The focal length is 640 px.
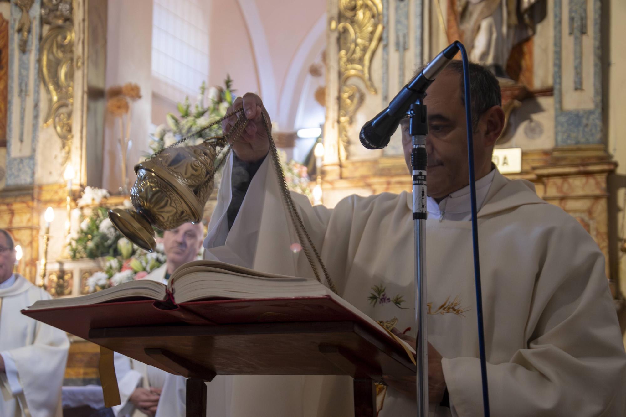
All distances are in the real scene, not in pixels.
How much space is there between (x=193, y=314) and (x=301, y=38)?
1073cm

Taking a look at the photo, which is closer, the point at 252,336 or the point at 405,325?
the point at 252,336

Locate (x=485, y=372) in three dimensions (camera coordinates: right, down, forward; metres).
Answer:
(0.39, 0.37, 1.44)

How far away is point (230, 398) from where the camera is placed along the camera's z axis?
212 centimetres

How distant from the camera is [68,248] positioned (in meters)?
6.94

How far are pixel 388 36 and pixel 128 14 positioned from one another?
414 centimetres

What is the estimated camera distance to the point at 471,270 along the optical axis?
2137 mm

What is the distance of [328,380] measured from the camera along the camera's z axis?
2.20 meters

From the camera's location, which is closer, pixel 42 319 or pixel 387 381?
pixel 42 319

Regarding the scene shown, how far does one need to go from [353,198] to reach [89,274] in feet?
15.7

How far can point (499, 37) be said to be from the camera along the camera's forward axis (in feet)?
17.8

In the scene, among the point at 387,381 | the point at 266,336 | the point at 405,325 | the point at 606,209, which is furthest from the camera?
the point at 606,209

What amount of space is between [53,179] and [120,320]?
6.35 meters

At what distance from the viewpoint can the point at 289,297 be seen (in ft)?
3.78

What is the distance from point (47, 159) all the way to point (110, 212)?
6.23 metres

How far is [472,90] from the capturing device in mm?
2238

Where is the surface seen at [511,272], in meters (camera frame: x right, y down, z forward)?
(0.63, 0.20, 2.04)

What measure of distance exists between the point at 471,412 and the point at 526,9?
15.0 feet

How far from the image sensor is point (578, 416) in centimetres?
175

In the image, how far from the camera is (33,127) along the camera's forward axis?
7355mm

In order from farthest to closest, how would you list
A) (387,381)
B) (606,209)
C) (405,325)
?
(606,209), (405,325), (387,381)

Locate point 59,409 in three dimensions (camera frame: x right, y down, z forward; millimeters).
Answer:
(-2122, 1678, 5387)

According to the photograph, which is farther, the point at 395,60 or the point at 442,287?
the point at 395,60
